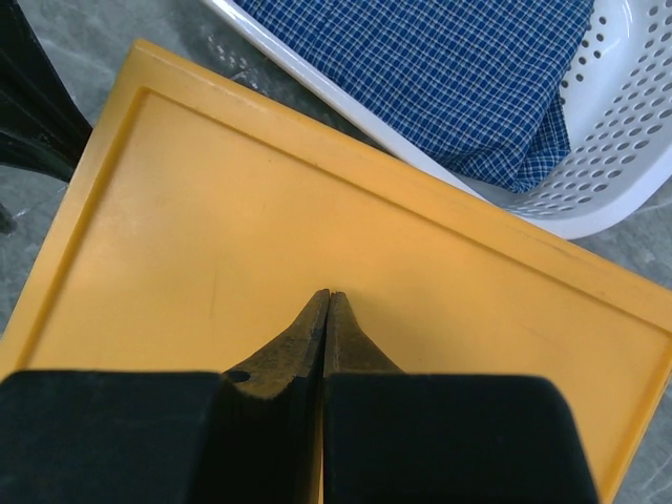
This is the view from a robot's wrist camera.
Question: Depth to the surface at (64, 355), please. A rough figure will do.
Answer: Around 14 centimeters

Question: Depth to the surface at (169, 288), please. A rough figure will do.
Answer: Around 15 centimeters

Question: Depth to the surface at (397, 42), please. A rough figure will do.
Answer: Around 24 centimeters

Question: Depth to the surface at (437, 222), please. A rough figure will do.
Answer: Around 14 centimeters

Question: Depth to the surface at (198, 330), please. A rough figure will do.
Answer: Around 15 centimeters

Question: Depth to the surface at (526, 147), please. A rough figure will do.
Answer: Around 22 centimeters

Question: How far does the surface at (169, 288) sit from the surface at (64, 355)? A rough figure will do.
Answer: Around 4 centimeters

